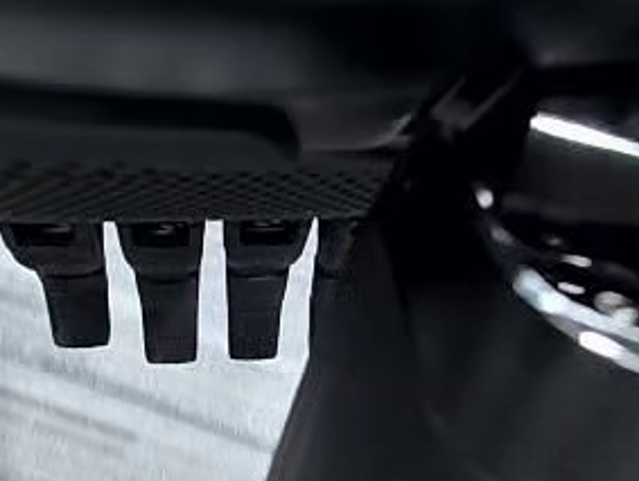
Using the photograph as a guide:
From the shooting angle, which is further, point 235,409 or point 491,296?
point 235,409

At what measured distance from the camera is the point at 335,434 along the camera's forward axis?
0.07m

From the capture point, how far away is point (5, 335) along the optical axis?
26.04 inches

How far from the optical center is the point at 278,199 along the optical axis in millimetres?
88

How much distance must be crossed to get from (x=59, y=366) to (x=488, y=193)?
0.68m

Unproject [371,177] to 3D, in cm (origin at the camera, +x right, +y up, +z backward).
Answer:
(0.6, 0.7, -8.2)

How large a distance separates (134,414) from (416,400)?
66.2cm

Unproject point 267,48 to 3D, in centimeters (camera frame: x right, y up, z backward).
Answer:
(-0.5, 1.6, -6.0)

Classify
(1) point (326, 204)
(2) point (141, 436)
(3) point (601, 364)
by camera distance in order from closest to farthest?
(3) point (601, 364) < (1) point (326, 204) < (2) point (141, 436)

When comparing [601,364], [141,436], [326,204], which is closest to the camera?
[601,364]

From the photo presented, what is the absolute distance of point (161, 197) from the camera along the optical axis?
8.8cm

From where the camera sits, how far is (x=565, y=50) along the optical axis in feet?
0.21

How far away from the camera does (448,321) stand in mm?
64

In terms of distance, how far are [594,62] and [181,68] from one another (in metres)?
0.04

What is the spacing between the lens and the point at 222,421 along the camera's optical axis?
704 mm

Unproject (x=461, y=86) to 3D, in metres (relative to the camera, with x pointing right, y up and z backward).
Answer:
(0.013, 0.014, -0.066)

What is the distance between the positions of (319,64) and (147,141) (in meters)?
0.02

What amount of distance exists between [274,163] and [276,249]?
76mm

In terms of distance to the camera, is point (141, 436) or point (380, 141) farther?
point (141, 436)

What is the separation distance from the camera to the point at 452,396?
0.06 m

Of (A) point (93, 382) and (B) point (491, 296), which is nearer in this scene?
(B) point (491, 296)

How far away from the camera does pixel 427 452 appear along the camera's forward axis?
66 millimetres
